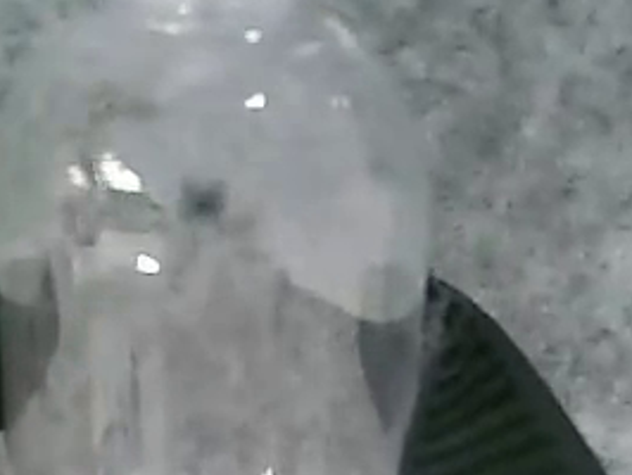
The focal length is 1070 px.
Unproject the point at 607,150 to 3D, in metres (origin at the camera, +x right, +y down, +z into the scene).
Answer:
(0.035, -0.011, 0.132)

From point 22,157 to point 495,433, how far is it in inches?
2.22

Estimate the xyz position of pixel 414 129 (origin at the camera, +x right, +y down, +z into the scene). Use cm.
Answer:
(1.1, -1.3, 12.5)

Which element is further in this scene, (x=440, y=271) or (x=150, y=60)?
(x=440, y=271)

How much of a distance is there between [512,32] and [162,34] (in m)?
0.04

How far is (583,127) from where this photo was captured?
129 mm

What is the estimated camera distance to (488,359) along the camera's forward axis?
0.11m

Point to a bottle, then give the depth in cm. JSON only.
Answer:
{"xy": [207, 148], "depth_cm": 11.1}

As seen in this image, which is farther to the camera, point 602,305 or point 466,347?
point 602,305

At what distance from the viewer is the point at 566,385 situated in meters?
0.15

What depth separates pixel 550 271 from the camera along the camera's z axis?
0.14m

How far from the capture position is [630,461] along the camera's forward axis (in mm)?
153

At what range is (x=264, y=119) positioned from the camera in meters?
0.11

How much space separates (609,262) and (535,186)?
0.60 inches

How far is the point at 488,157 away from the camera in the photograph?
0.13 m

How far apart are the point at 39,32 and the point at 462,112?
0.05m

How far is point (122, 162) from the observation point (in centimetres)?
11.1
